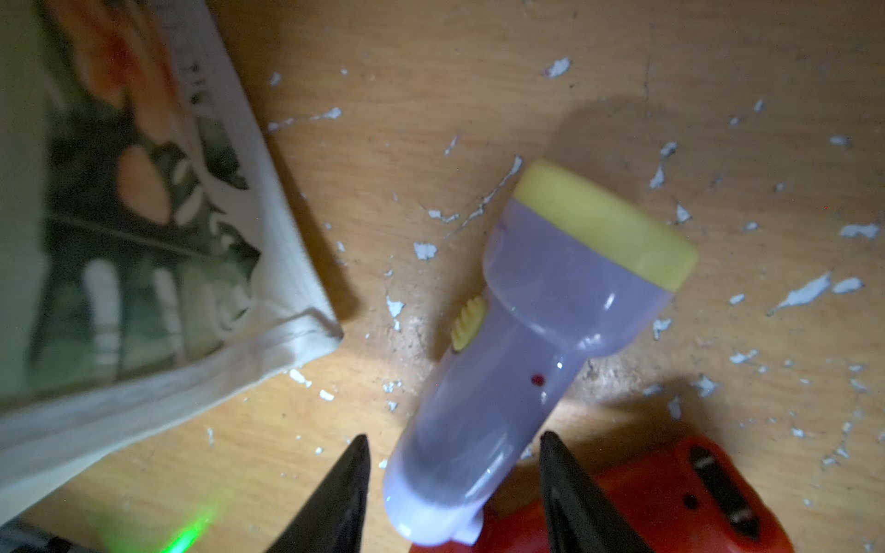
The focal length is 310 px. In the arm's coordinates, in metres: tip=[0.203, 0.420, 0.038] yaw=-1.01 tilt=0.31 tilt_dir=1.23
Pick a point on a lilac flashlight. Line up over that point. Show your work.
Lilac flashlight: pixel (541, 325)
Where the gripper would land: (459, 454)
Error right in the picture ≈ 0.020 m
Error up in the picture ≈ 0.044 m
Picture right, in the arm's axes = (cos(yaw), sin(yaw)) = (cos(-1.01), sin(-1.01)) = (0.532, -0.847)
Picture up, in the arm's axes = (-sin(yaw), cos(yaw)) = (0.847, 0.532)
Move = error right · picture right + error up · picture up = 0.020 · (0.532, -0.847) + 0.044 · (0.847, 0.532) = (0.048, 0.006) m
Goal = tip + move = (0.203, 0.420) + (0.048, 0.006) = (0.251, 0.426) m
Length of the move = √(0.048² + 0.006²) = 0.048 m
Lined up to begin with (within 0.02 m)? 0.048 ≥ 0.02, so no
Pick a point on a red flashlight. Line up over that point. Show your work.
Red flashlight: pixel (670, 493)
Where the gripper would land: (459, 454)
Error right in the picture ≈ 0.063 m
Error up in the picture ≈ -0.010 m
Picture right, in the arm's axes = (cos(yaw), sin(yaw)) = (cos(-1.01), sin(-1.01)) = (0.532, -0.847)
Picture up, in the arm's axes = (-sin(yaw), cos(yaw)) = (0.847, 0.532)
Move = error right · picture right + error up · picture up = 0.063 · (0.532, -0.847) + (-0.010) · (0.847, 0.532) = (0.025, -0.059) m
Goal = tip + move = (0.203, 0.420) + (0.025, -0.059) = (0.228, 0.361) m
Length of the move = √(0.025² + (-0.059)²) = 0.064 m
Lined up to begin with (within 0.02 m)? 0.064 ≥ 0.02, so no
